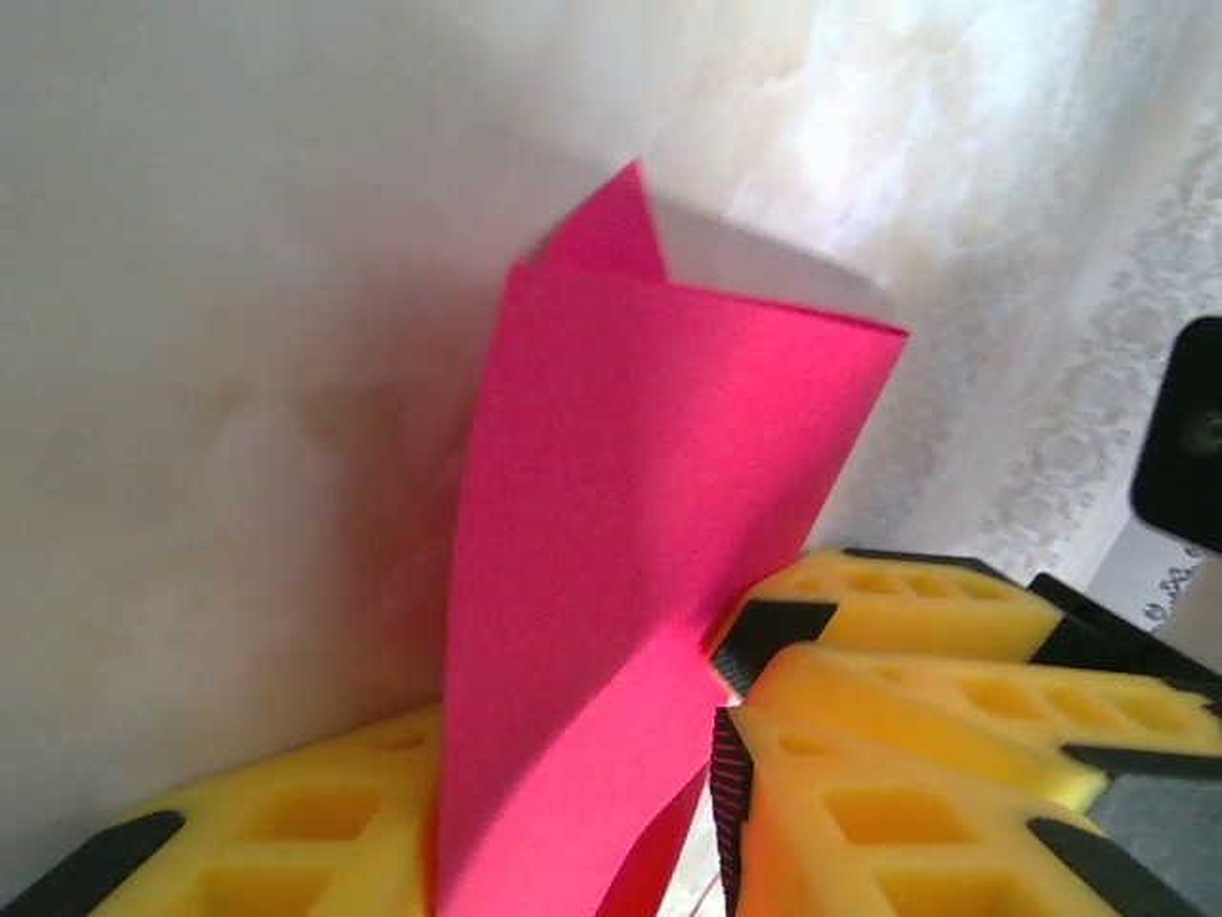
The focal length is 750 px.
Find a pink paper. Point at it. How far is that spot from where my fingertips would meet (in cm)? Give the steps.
Where the fingertips would meet: at (604, 739), depth ≈ 9.4 cm
Pink paper: at (669, 428), depth ≈ 7.9 cm
Forward = object depth - fingertip depth = 7.9 - 9.4 = -1.5 cm
Right of the fingertips ≈ 0.7 cm
Down from the fingertips ≈ -3.8 cm
Straight-line distance = sqrt(forward^2 + right^2 + down^2) = sqrt((-1.5)^2 + 0.7^2 + (-3.8)^2) = 4.1 cm
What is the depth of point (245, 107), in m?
0.048
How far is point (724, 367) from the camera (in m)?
0.083
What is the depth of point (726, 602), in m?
0.117
